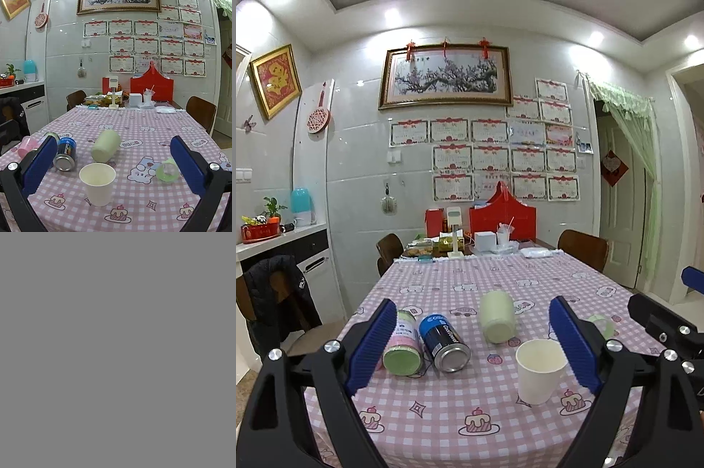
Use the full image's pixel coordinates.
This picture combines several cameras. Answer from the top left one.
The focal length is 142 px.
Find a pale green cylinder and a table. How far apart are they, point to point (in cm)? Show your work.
Pale green cylinder: pixel (105, 146), depth: about 41.1 cm
Table: pixel (159, 207), depth: about 23.6 cm
Difference in the image plane: about 16.1 cm
Depth difference = 41.1 - 23.6 = 17.5 cm
Straight-line distance = sqrt(difference in the image plane^2 + depth difference^2) = sqrt(16.1^2 + 17.5^2) = 23.8 cm
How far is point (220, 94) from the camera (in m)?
1.991
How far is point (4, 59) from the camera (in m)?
1.276
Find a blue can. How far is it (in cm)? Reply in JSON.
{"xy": [65, 154], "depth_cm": 35.7}
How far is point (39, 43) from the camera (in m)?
1.580
